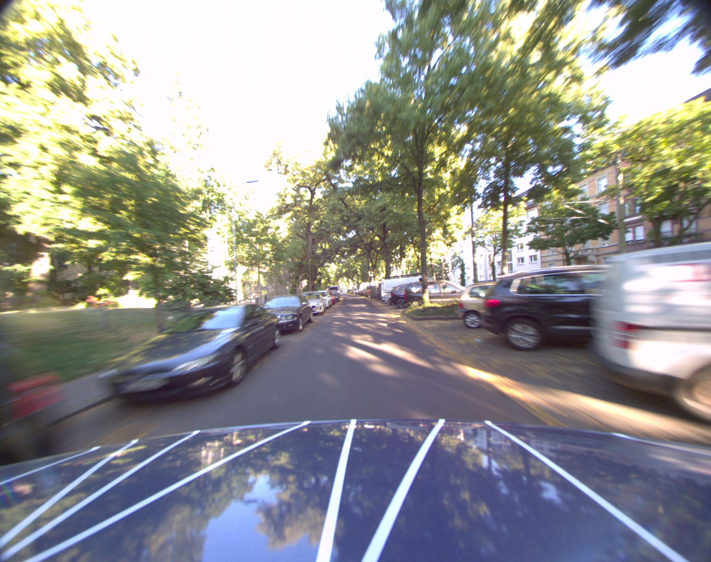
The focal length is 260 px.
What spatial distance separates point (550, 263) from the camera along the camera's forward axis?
44.4m

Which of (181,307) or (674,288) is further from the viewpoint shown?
(181,307)

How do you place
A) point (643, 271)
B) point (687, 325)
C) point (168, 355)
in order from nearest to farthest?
point (687, 325) < point (643, 271) < point (168, 355)

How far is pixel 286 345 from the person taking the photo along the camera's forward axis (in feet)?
26.2

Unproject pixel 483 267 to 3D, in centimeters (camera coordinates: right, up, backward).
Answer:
(3143, 323, -6494)

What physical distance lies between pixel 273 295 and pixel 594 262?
1700 inches

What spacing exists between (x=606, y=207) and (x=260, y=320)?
47098mm

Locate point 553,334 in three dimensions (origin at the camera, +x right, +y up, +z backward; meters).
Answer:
(3.79, -1.03, -5.01)

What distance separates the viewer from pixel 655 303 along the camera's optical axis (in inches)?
106

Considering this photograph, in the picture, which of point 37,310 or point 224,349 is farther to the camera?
point 37,310

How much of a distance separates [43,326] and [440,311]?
13.8 m

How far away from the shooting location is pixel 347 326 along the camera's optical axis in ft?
37.4

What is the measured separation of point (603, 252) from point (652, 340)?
44842 mm

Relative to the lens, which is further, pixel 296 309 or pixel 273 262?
pixel 273 262

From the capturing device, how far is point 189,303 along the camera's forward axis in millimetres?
14807

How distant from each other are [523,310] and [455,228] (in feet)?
79.7

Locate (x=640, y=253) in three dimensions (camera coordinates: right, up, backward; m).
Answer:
(33.64, 3.20, -31.29)

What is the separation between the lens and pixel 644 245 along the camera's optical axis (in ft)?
101

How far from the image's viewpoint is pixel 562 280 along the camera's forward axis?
520 cm

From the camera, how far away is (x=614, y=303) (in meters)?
3.06

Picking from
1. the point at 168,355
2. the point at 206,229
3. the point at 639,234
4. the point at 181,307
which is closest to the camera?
the point at 168,355

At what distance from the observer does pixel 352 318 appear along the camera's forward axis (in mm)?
14035

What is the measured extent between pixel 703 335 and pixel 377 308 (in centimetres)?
1755
